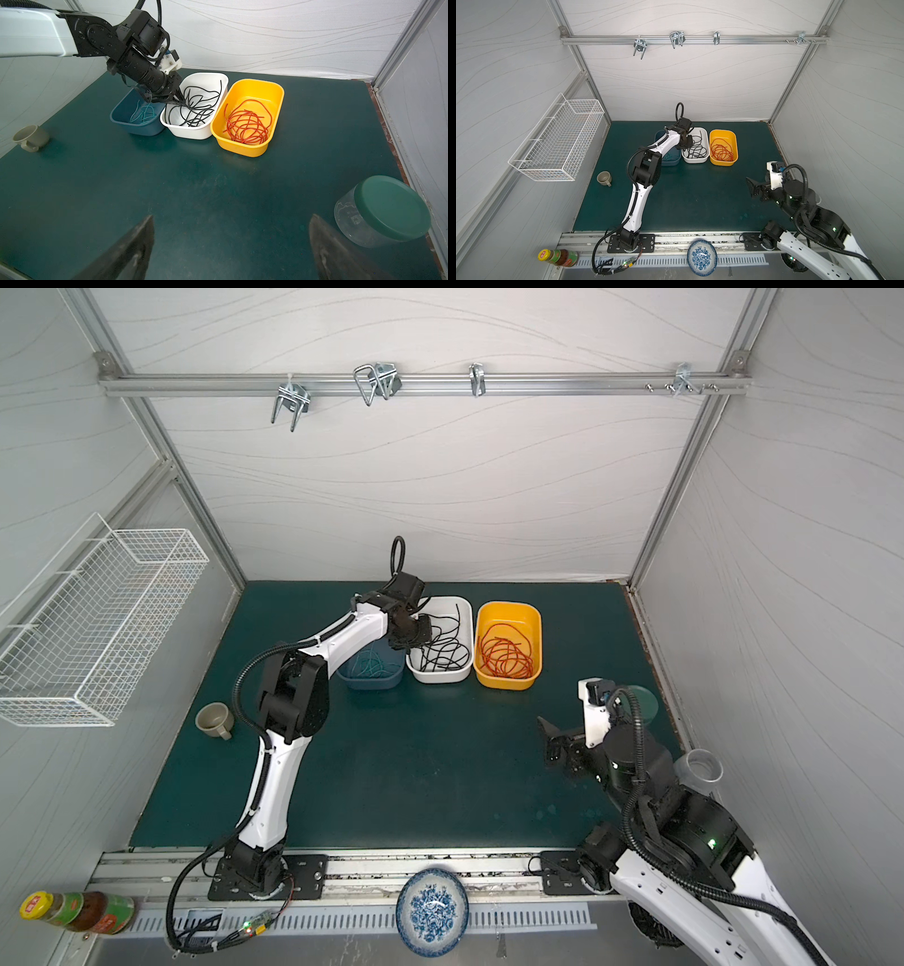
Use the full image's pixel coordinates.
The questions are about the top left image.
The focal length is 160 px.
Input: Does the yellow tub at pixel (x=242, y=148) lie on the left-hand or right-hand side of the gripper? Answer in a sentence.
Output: In the photo, the yellow tub at pixel (x=242, y=148) is found to the right of the gripper.
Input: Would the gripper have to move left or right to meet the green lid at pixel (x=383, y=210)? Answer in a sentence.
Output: For alignment with the green lid at pixel (x=383, y=210), the direction of travel is right.
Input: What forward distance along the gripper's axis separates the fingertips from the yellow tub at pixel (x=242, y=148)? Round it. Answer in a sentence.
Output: The approach depth from the fingertips to the yellow tub at pixel (x=242, y=148) is about 26 centimetres.
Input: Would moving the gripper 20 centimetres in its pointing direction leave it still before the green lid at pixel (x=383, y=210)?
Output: Nope
